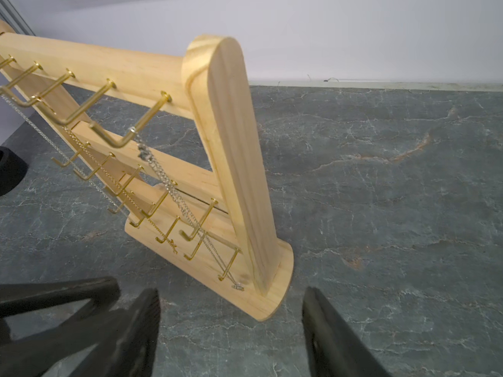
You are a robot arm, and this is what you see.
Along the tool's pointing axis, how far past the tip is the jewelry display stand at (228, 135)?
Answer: 1.7 inches.
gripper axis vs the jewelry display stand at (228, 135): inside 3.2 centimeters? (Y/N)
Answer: N.
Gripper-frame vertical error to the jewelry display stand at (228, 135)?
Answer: Up: 1.8 inches.
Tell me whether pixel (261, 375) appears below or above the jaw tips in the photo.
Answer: Below.
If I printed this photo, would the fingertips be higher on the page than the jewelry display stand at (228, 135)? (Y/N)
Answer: N.
